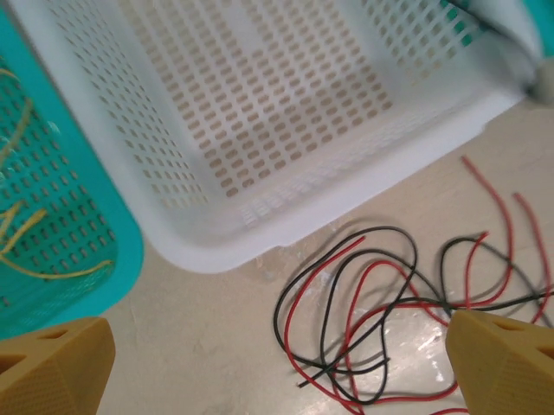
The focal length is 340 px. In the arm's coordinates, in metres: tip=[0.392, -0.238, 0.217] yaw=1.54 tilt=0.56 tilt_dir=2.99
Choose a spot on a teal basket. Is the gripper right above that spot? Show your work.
Teal basket: pixel (53, 172)
Spot straight below the gripper: (259, 269)
Offset right in the picture: about -0.174 m
Offset up in the picture: about 0.081 m
Picture right, in the arm's axes = (cos(yaw), sin(yaw)) = (cos(1.54), sin(1.54)) = (0.031, 1.000)
Picture up, in the arm's axes = (-sin(yaw), cos(yaw)) = (-1.000, 0.031)
Move = offset right * picture right + offset up * picture up = -0.174 * (0.031, 1.000) + 0.081 * (-1.000, 0.031) = (-0.086, -0.171) m
Goal = tip + move = (0.392, -0.238) + (-0.086, -0.171) = (0.306, -0.409) m
Length of the move = sqrt((-0.086)^2 + (-0.171)^2) = 0.191 m
Lined up (within 0.02 m)? 0.191 >= 0.02, so no
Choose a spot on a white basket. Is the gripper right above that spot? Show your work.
White basket: pixel (243, 121)
Spot straight below the gripper: (259, 269)
Offset right in the picture: about -0.015 m
Offset up in the picture: about 0.127 m
Picture right, in the arm's axes = (cos(yaw), sin(yaw)) = (cos(1.54), sin(1.54)) = (0.031, 1.000)
Picture up, in the arm's axes = (-sin(yaw), cos(yaw)) = (-1.000, 0.031)
Move = offset right * picture right + offset up * picture up = -0.015 * (0.031, 1.000) + 0.127 * (-1.000, 0.031) = (-0.127, -0.011) m
Goal = tip + move = (0.392, -0.238) + (-0.127, -0.011) = (0.265, -0.249) m
Length of the move = sqrt((-0.127)^2 + (-0.011)^2) = 0.127 m
Lined up (within 0.02 m)? 0.127 >= 0.02, so no
